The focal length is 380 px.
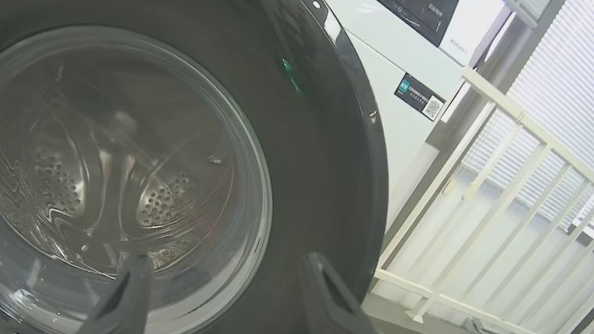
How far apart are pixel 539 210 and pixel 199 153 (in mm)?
1929

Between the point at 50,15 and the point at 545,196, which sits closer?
the point at 50,15

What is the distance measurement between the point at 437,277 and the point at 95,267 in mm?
1773

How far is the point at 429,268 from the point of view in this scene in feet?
6.145

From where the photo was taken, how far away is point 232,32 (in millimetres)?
310

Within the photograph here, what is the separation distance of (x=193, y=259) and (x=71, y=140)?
189 millimetres

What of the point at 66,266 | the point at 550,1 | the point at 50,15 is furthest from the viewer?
the point at 550,1

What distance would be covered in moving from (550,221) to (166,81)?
2073mm

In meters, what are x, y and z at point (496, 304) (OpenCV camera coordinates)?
(0.998, 0.703, 2.068)

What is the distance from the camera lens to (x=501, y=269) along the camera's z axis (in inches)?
78.09

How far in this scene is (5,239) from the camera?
0.348 metres

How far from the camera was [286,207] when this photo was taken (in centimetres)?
37.3

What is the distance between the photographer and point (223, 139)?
39.2 cm

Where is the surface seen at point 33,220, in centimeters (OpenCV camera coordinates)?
(-28.4, 5.6, 36.7)

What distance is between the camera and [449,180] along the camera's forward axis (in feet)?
5.697

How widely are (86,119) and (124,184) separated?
0.080 metres

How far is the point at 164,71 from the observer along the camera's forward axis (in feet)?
1.143

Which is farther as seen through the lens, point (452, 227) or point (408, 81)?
point (452, 227)

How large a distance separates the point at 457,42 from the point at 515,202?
5.176 ft

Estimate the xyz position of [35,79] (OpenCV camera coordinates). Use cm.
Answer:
(-23.9, -8.3, 32.0)

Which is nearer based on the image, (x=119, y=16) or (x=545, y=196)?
(x=119, y=16)

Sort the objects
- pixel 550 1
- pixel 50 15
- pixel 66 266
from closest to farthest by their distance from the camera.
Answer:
1. pixel 50 15
2. pixel 66 266
3. pixel 550 1

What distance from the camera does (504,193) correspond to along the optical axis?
179.7 centimetres
